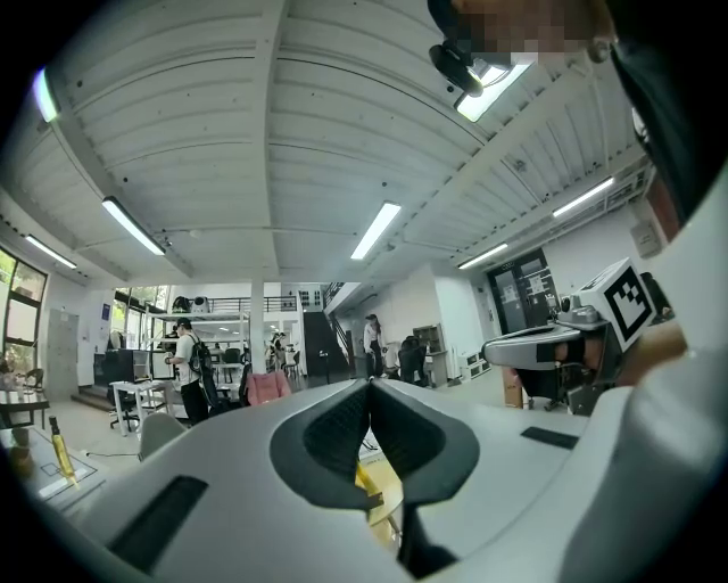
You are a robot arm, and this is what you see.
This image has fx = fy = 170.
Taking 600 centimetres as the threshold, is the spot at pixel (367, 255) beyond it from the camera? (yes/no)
No.
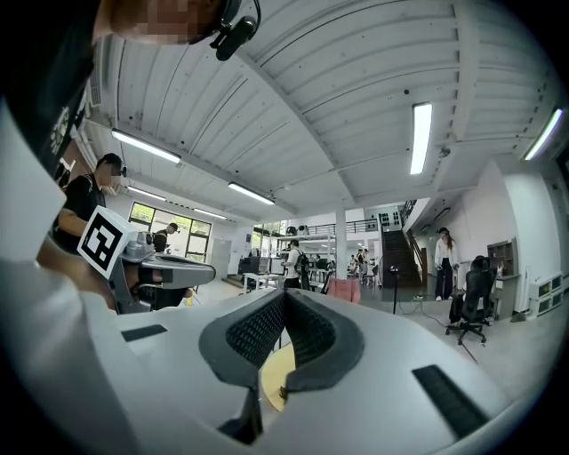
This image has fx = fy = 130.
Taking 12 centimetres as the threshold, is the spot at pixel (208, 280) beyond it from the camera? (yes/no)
Yes.
